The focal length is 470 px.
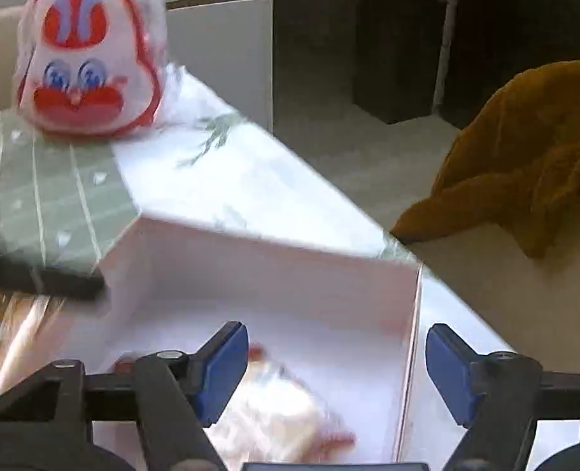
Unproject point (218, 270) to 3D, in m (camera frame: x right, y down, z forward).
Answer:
(-0.050, 0.024, 0.328)

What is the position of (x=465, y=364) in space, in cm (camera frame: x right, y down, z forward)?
(3.8, 2.8, 9.5)

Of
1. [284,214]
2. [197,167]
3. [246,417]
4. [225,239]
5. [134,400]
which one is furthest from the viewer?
[197,167]

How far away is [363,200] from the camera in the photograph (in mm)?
1821

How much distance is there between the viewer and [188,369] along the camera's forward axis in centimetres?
9.7

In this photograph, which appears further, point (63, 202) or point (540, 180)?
point (540, 180)

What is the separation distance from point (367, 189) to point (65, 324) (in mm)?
1693

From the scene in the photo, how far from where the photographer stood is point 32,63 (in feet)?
1.62

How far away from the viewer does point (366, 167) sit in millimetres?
1999

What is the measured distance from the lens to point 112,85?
50.9cm

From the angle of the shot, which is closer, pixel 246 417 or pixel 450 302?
pixel 246 417

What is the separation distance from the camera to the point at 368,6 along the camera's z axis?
2.21 meters

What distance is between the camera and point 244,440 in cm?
24.1

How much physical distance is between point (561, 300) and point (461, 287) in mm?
180

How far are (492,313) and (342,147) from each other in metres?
1.54

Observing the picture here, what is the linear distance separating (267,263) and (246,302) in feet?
0.14

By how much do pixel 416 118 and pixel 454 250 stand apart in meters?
1.83

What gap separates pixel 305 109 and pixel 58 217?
212.3cm

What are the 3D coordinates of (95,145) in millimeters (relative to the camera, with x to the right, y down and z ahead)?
(-239, -107, 538)

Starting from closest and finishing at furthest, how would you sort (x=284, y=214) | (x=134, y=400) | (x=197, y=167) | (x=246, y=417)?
(x=134, y=400)
(x=246, y=417)
(x=284, y=214)
(x=197, y=167)

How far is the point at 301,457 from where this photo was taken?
23.4 cm

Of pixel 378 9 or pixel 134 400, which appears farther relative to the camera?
pixel 378 9

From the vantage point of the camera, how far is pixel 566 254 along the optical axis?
547 mm
